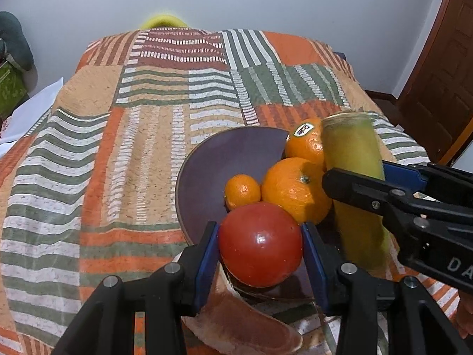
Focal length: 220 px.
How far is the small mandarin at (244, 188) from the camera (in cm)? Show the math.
Real span ≈ 3.0 cm
Opposite edges: (224, 196), (259, 184)
Apparent span = √((259 - 224)² + (196 - 184)²) = 37 px
Depth = focal length × real span / apparent span = 220 × 3.0 / 37 = 17.8 cm
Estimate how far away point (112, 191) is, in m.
0.166
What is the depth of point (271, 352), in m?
0.109
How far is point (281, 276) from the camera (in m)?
0.102
